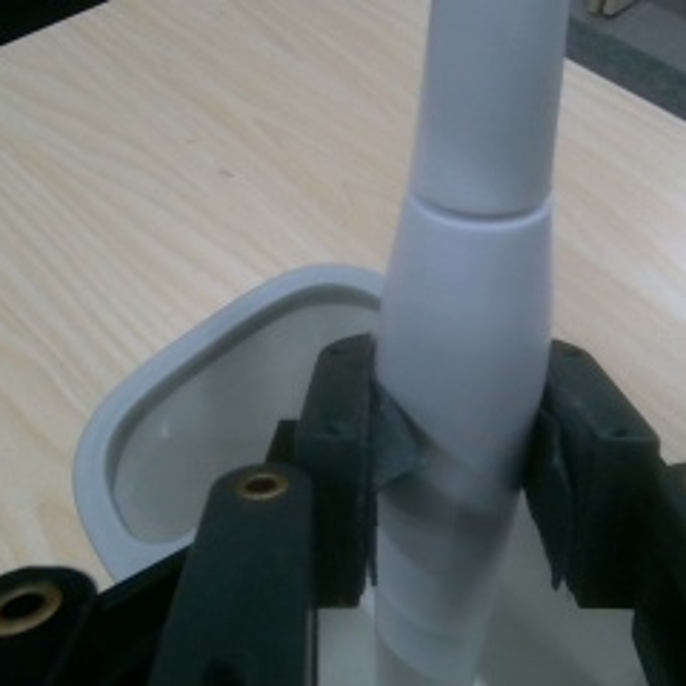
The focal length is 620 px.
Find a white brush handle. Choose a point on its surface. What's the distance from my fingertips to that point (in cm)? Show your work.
Where the fingertips would meet: pixel (439, 390), depth ≈ 11.2 cm
White brush handle: pixel (473, 287), depth ≈ 7.9 cm
Forward = object depth − fingertip depth = 7.9 − 11.2 = -3.3 cm
Right of the fingertips ≈ 0.2 cm
Down from the fingertips ≈ -1.6 cm
Straight-line distance = √(forward² + right² + down²) = √((-3.3)² + 0.2² + (-1.6)²) = 3.7 cm
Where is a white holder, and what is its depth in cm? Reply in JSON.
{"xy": [141, 430], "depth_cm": 12.2}
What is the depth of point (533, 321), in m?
0.084
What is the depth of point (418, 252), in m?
0.081
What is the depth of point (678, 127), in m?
0.332
